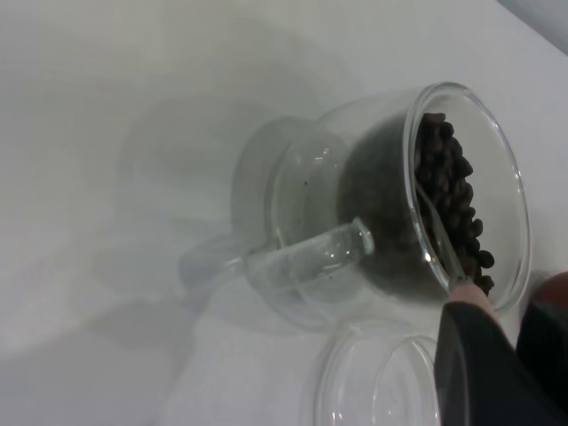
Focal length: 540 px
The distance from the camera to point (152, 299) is 19.5 centimetres.
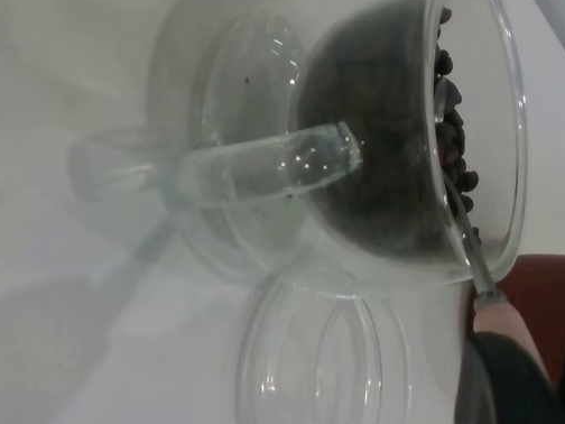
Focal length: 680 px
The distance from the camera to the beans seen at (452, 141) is 20.7 centimetres.
